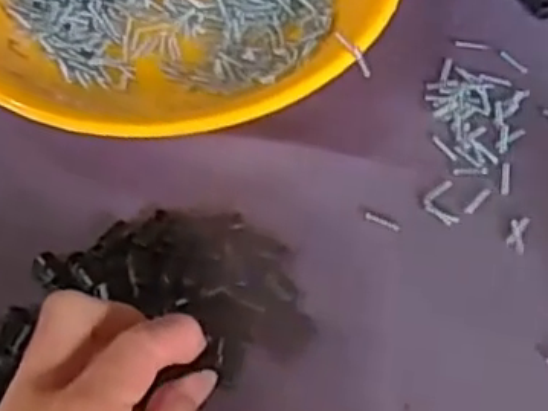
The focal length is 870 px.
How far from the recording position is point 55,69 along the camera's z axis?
0.435 m

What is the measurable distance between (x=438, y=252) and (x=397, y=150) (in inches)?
2.19

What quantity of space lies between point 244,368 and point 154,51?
0.181 m

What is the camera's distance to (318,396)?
1.151 ft

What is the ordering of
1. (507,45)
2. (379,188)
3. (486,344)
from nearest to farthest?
(486,344) < (379,188) < (507,45)

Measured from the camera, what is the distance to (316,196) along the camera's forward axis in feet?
1.307

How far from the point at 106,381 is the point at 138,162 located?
5.47 inches

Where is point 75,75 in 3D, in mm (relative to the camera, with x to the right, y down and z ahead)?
(-99, -65, 433)

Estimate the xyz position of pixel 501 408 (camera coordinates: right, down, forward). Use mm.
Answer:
(90, 80, 347)

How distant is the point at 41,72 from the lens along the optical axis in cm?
43.2

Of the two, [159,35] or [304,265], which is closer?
[304,265]

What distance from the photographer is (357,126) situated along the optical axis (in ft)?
1.365

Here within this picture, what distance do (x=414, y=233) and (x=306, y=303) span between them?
6.0 cm

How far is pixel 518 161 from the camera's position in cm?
40.7

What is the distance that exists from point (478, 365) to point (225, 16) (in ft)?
0.719

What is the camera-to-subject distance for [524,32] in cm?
44.7

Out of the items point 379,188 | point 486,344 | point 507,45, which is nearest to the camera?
point 486,344

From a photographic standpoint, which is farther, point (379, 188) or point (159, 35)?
point (159, 35)

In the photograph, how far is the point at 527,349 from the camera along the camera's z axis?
14.14 inches

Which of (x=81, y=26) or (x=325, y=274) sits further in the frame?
(x=81, y=26)

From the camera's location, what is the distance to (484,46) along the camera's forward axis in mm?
444

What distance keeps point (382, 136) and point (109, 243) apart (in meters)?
0.138

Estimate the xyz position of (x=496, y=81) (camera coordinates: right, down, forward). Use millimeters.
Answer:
(111, -62, 433)
